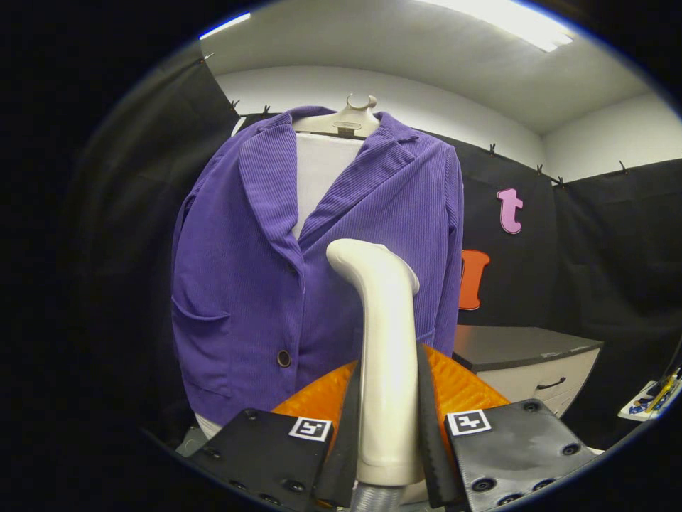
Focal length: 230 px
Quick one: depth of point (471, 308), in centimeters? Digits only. 90
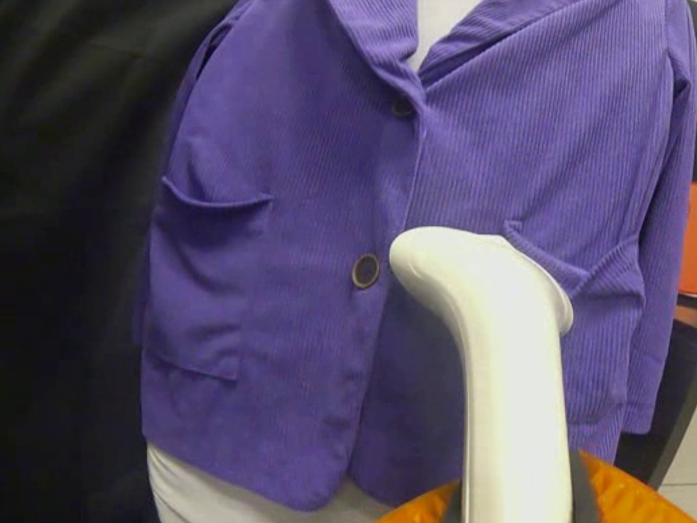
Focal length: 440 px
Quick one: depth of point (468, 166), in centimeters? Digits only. 27
